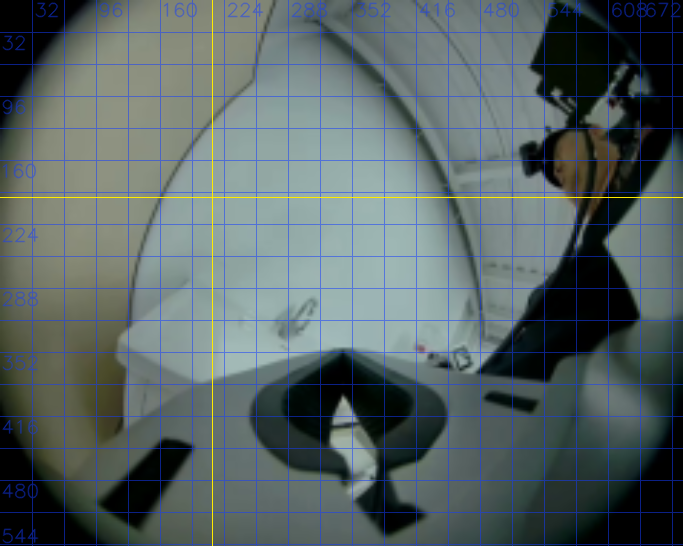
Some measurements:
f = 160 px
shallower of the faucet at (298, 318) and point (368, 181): the faucet at (298, 318)
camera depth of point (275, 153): 67.5 cm
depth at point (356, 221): 99.6 cm
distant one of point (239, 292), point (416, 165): point (416, 165)
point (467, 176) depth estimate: 125.3 cm
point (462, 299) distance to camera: 246.3 cm
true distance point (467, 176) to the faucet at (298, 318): 197.2 cm
